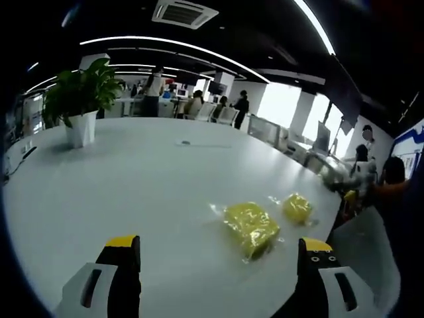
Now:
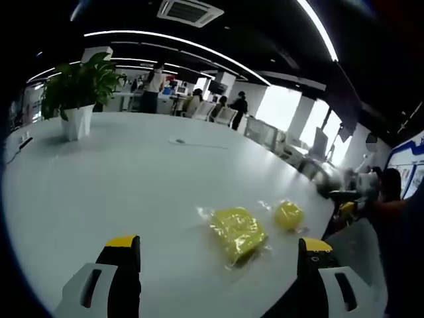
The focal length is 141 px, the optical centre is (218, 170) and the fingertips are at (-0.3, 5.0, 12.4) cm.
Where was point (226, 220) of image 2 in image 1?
[239, 215]
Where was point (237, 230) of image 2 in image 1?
[250, 224]
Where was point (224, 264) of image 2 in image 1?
[240, 258]
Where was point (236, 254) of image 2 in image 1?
[252, 247]
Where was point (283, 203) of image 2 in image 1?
[292, 197]
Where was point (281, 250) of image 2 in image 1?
[294, 242]
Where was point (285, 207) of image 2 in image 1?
[293, 200]
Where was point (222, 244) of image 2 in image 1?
[237, 238]
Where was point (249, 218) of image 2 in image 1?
[261, 212]
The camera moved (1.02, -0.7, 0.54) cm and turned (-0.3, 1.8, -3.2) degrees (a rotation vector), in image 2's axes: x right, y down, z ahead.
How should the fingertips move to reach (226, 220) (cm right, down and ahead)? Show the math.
Match in image 1: (239, 215)
Lens distortion: small
With the camera's turn undone = (239, 215) rotated by (0.3, -1.8, 3.2) degrees = (232, 215)
Disparity in x = 232 - 226 = 6 px, too small to triangulate
Depth: about 22.7 cm
Right of the camera: about 1.3 cm
Down from the camera: about 8.4 cm
Offset = (right, down, depth) - fingertips = (1.3, 8.4, 22.7) - (-0.3, 5.0, 12.4) = (1.6, 3.4, 10.3) cm
Would the fingertips close on that exact spot? no
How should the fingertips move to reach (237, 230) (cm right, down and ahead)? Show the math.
Match in image 1: (250, 224)
Lens distortion: small
With the camera's turn undone = (250, 224) rotated by (0.3, -1.8, 3.2) degrees = (242, 224)
Disparity in y = 224 - 230 = -6 px, too small to triangulate
Depth: about 21.4 cm
Right of the camera: about 3.0 cm
Down from the camera: about 9.7 cm
Offset = (right, down, depth) - fingertips = (3.0, 9.7, 21.4) - (-0.3, 5.0, 12.4) = (3.3, 4.7, 9.0) cm
Would the fingertips close on that exact spot? no
